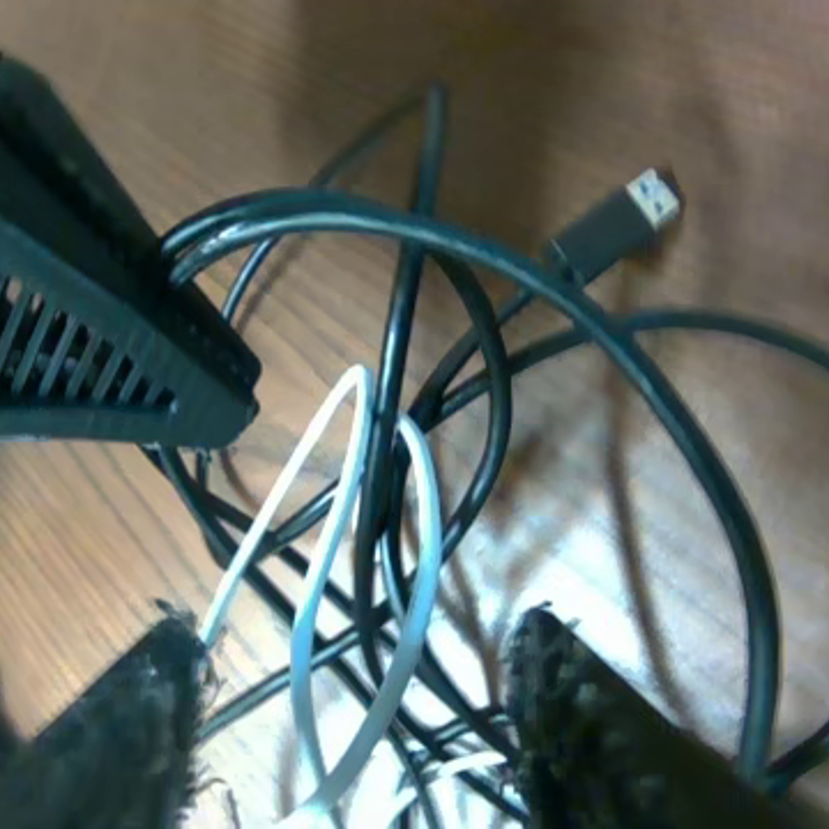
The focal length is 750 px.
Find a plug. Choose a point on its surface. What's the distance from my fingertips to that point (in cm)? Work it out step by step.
Where the fingertips would meet: at (336, 685), depth ≈ 9.5 cm
Plug: at (618, 229), depth ≈ 18.8 cm
Forward = object depth - fingertip depth = 18.8 - 9.5 = 9.3 cm
Right of the fingertips ≈ 7.1 cm
Down from the fingertips ≈ -8.1 cm
Straight-line distance = sqrt(forward^2 + right^2 + down^2) = sqrt(9.3^2 + 7.1^2 + (-8.1)^2) = 14.2 cm
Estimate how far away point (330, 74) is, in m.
0.253
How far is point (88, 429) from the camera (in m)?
0.148
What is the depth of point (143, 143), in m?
0.301
